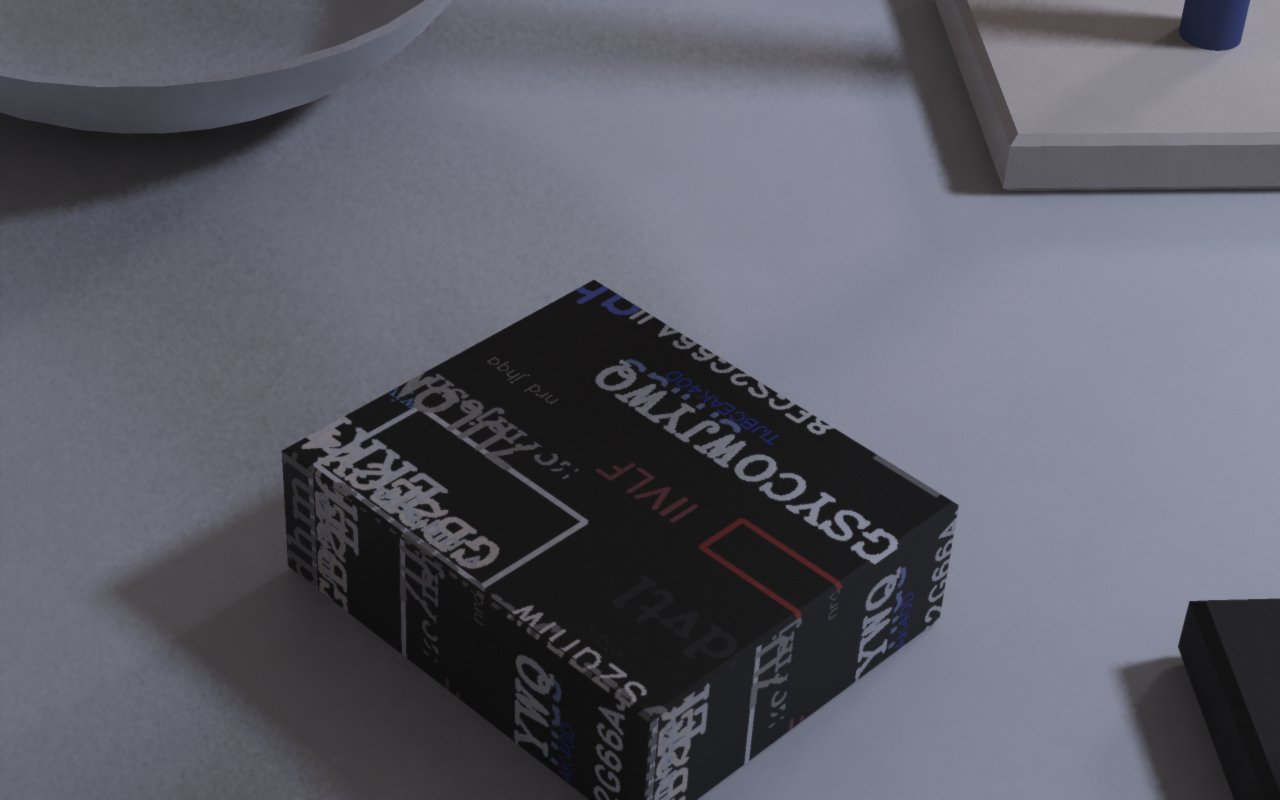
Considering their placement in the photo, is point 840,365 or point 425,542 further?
point 840,365

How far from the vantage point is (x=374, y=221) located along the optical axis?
21.02 inches

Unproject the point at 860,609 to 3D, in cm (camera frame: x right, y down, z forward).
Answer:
(3.7, 3.5, 41.7)

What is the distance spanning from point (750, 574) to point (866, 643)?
30mm

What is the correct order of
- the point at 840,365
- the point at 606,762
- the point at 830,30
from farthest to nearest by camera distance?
the point at 830,30 > the point at 840,365 > the point at 606,762

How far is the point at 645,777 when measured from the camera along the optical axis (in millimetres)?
390

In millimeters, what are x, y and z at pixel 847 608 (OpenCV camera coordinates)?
(35, 35, 413)

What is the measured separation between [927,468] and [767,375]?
1.59 inches

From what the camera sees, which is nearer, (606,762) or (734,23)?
(606,762)

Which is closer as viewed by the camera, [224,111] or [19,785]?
[19,785]

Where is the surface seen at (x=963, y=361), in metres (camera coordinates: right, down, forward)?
(0.066, -0.008, 0.505)

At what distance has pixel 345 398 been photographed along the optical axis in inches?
19.12

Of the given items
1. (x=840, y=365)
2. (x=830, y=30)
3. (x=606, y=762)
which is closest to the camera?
(x=606, y=762)

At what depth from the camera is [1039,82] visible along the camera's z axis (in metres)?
0.564

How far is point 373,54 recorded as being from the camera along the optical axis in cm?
53.3

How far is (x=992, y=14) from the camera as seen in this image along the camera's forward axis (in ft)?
1.927

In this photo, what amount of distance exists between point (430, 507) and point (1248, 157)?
0.754ft

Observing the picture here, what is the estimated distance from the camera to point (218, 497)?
0.461 m

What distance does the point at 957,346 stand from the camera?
50.9 cm

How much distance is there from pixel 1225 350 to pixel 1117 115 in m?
0.070

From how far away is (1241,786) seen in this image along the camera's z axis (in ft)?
1.333

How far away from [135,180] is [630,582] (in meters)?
0.191

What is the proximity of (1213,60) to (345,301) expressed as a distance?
0.213m
